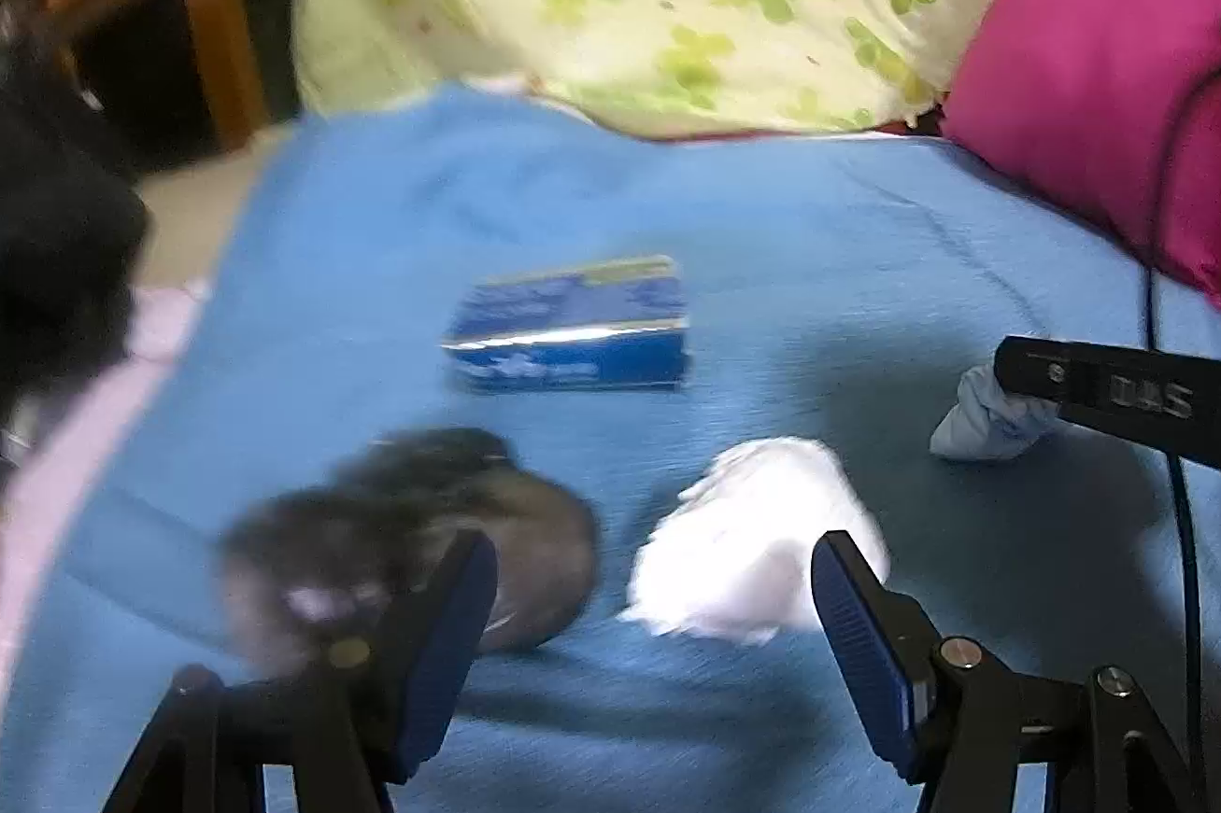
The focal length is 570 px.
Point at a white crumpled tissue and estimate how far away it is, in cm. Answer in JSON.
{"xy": [755, 546], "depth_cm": 13.9}
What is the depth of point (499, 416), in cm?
23.1
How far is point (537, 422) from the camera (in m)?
0.226
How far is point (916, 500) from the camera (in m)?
0.180
